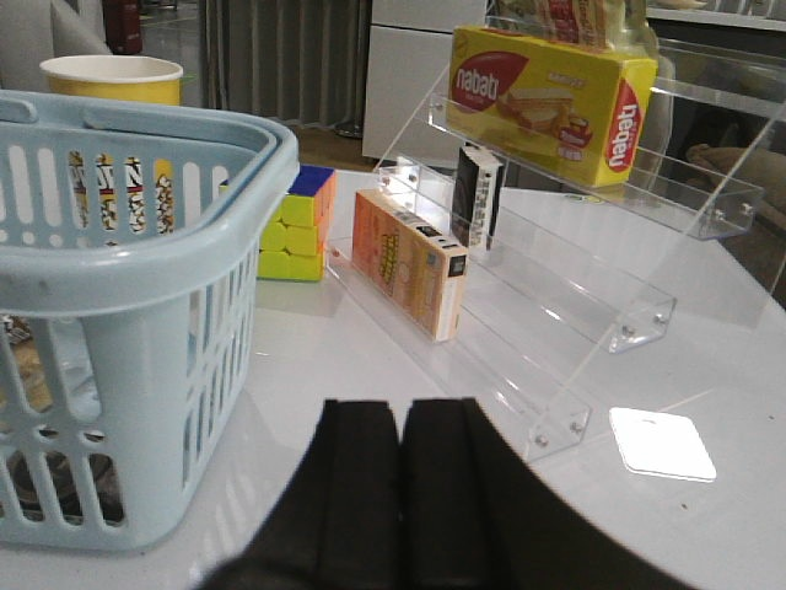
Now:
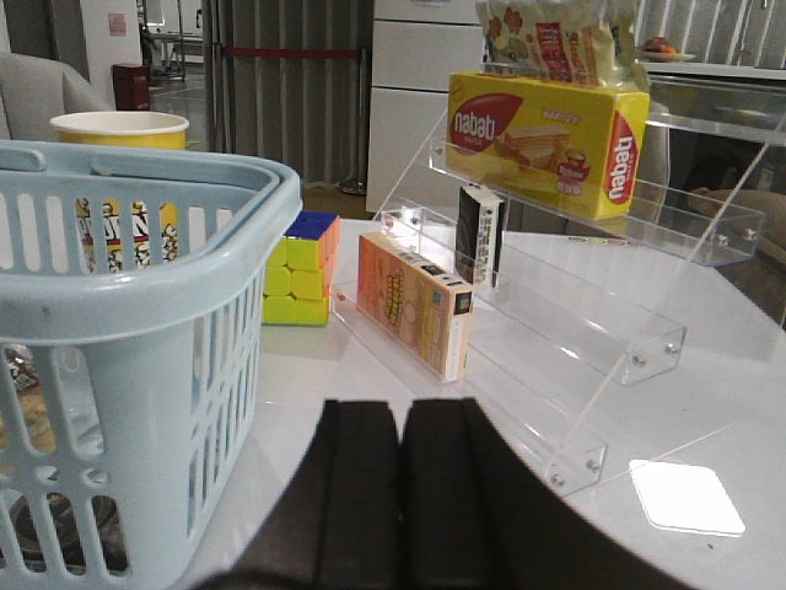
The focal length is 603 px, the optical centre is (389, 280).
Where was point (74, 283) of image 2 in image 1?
[71, 257]
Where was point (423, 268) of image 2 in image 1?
[418, 229]
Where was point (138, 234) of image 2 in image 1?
[131, 184]
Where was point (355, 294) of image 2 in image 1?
[350, 251]
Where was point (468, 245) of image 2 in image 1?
[465, 207]
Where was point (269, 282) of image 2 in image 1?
[264, 239]
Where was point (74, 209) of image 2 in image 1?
[66, 161]
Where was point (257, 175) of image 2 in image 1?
[254, 135]
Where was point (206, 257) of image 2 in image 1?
[205, 230]
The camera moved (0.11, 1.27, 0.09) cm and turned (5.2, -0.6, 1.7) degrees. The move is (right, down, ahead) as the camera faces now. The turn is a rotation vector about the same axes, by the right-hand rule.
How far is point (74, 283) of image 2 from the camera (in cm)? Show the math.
In image 1: (71, 257)
Lens distortion: small
Corrected for the turn = (71, 257) rotated by (-5.2, 0.6, -1.7) degrees = (79, 321)
Parallax in y = 321 - 283 = 38 px
Pixels from centre = 321 - 280 = 41 px
Depth = (focal length × move down - pixels from centre × move ahead) / parallax = (603 × 1.27 - 41 × 0.09) / 38 = (765.81 - 3.69) / 38 = 762.12 / 38 = 20.1 cm
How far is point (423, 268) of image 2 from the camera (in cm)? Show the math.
In image 1: (418, 229)
Lens distortion: small
Corrected for the turn = (418, 229) rotated by (-5.2, 0.6, -1.7) degrees = (424, 283)
Parallax in y = 283 - 268 = 15 px
Pixels from centre = 283 - 280 = 3 px
Depth = (focal length × move down - pixels from centre × move ahead) / parallax = (603 × 1.27 - 3 × 0.09) / 15 = (765.81 - 0.27) / 15 = 765.54 / 15 = 51.0 cm
